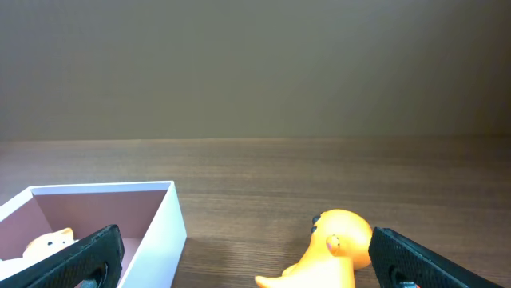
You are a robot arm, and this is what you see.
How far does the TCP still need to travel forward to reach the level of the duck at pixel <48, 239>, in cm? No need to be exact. roughly 15 cm
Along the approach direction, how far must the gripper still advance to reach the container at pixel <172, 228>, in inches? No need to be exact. roughly 6 in
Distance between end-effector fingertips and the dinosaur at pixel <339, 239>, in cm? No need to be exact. roughly 20 cm
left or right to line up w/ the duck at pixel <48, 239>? left
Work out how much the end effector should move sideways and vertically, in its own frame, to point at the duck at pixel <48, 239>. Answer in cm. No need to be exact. 24 cm left; 16 cm down
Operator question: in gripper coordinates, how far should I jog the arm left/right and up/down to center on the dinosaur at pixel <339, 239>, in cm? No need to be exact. 9 cm right; 12 cm down
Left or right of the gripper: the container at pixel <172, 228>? left
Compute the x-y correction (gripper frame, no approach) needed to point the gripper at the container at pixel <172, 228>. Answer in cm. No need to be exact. 9 cm left; 14 cm down
